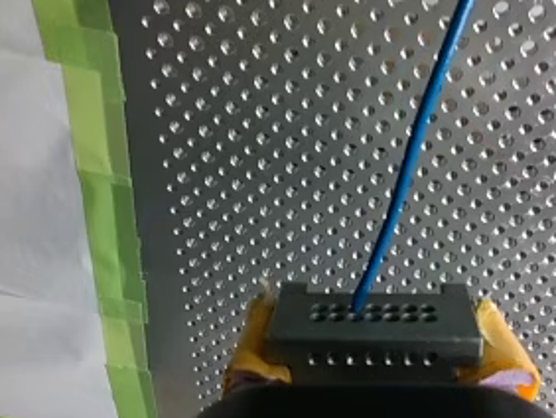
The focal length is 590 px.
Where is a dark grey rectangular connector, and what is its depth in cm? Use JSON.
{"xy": [411, 340], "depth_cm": 11.2}
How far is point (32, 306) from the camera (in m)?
0.54
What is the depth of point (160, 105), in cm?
39.8
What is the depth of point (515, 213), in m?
0.41
